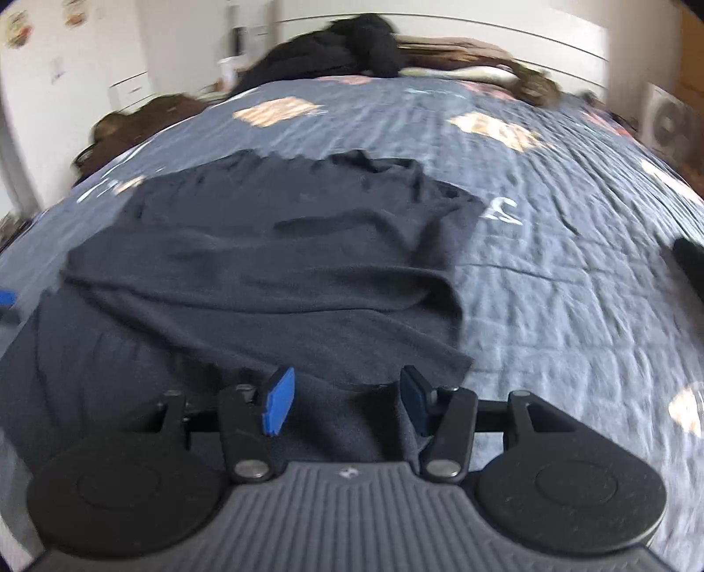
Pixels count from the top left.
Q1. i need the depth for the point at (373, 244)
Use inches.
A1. 11.6 in, roughly.

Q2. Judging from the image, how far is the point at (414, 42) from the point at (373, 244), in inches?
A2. Best guess: 47.5 in.

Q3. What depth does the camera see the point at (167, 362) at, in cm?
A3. I'd say 21.1 cm.

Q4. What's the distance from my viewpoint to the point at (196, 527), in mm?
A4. Approximately 38 mm.

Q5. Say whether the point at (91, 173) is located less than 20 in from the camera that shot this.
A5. No.

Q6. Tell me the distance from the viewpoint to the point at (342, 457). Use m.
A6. Around 0.157 m.

